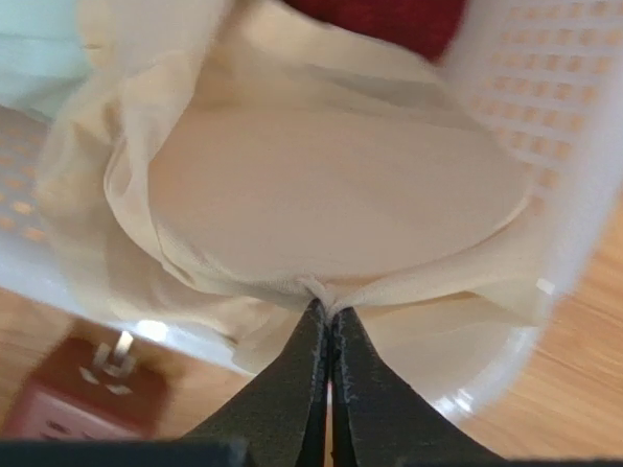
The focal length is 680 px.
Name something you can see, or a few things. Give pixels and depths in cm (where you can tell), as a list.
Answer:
- soft pale beige padded bra (316, 184)
- white plastic lattice basket (615, 82): 21.3 cm

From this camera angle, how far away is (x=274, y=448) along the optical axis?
74mm

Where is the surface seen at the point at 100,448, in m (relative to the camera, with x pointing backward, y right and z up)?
(-0.034, -0.010, -0.011)

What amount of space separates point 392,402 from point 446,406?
142 millimetres

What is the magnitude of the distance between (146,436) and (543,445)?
20.2 centimetres

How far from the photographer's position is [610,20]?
0.223 metres

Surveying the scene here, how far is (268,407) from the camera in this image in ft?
0.288

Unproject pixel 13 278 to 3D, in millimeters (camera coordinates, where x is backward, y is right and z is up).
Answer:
(-216, -93, -14)

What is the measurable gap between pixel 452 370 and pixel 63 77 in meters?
0.170

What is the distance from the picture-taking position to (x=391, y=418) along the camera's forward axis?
84 millimetres

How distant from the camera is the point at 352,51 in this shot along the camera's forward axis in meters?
0.265

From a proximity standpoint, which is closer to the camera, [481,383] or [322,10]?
[481,383]

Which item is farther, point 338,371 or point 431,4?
point 431,4

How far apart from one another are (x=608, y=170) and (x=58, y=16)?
19.3cm

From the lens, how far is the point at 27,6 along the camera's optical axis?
0.774ft

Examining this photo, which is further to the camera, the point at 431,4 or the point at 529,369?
the point at 529,369

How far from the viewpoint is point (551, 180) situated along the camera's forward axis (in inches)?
8.90

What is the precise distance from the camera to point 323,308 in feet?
0.451
